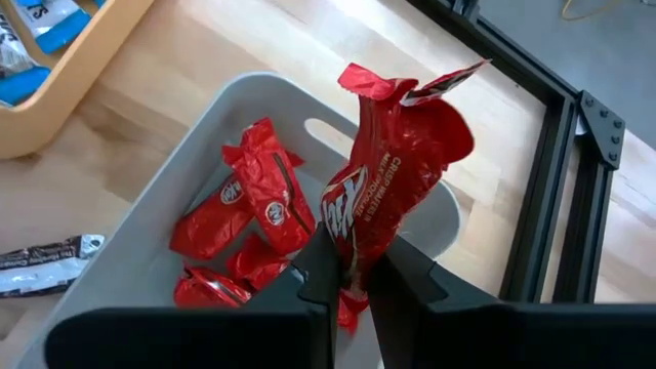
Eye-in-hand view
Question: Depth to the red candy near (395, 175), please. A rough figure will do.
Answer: 6cm

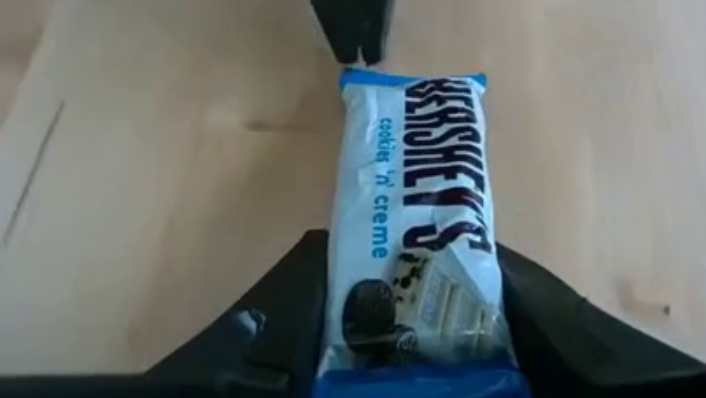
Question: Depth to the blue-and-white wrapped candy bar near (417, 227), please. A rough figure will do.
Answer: 9cm

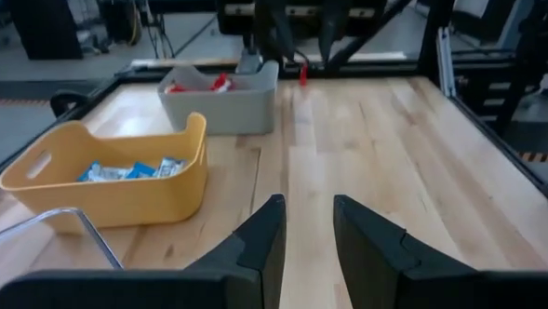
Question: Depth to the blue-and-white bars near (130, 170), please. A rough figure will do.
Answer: 40cm

